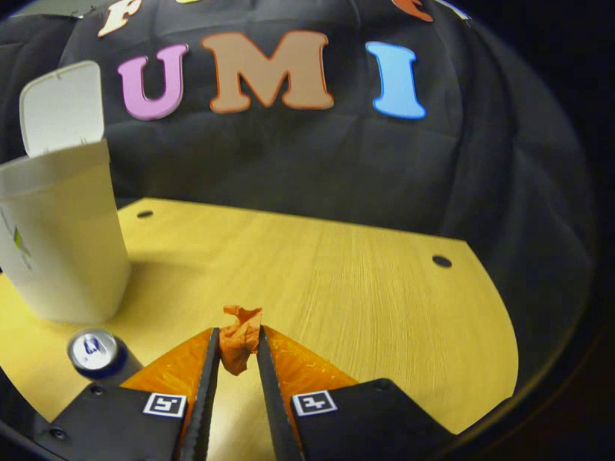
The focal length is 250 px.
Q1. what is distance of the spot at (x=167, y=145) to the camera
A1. 677 millimetres

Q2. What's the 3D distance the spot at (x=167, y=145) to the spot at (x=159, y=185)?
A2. 175 millimetres

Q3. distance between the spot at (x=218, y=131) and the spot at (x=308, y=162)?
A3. 291 millimetres

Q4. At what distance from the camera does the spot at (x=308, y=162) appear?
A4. 710 millimetres

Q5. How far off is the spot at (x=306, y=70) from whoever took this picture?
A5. 569 millimetres

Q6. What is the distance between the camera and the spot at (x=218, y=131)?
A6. 664 millimetres

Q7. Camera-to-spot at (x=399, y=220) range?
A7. 770 millimetres

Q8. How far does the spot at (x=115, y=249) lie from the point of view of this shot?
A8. 298 millimetres

